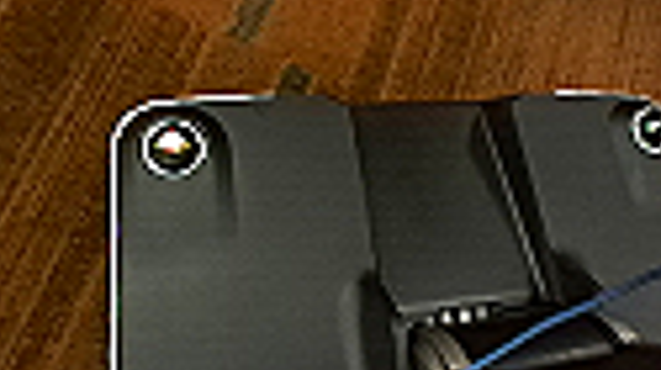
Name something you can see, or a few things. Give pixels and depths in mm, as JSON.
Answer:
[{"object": "wooden floor", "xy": [23, 150], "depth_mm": 670}]

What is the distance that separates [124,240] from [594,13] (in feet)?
3.22

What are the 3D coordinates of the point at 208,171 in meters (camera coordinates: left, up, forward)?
(0.109, 0.012, 0.439)

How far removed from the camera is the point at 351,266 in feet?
1.42

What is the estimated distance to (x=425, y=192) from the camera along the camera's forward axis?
0.51 metres

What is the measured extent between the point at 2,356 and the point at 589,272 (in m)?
0.71

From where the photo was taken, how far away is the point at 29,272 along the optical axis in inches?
25.17

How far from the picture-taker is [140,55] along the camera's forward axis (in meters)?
0.73

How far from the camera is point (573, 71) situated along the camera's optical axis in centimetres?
92.4

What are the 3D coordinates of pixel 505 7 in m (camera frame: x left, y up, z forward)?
(-0.333, 0.338, 0.916)

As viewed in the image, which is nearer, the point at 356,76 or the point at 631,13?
the point at 356,76

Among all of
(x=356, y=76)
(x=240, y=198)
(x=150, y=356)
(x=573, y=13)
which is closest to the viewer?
(x=150, y=356)

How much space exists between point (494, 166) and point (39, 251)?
593 millimetres

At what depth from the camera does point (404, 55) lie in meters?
0.83

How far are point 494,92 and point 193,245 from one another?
0.56 meters

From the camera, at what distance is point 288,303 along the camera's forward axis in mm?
414

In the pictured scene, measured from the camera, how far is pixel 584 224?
515mm

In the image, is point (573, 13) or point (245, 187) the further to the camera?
point (573, 13)
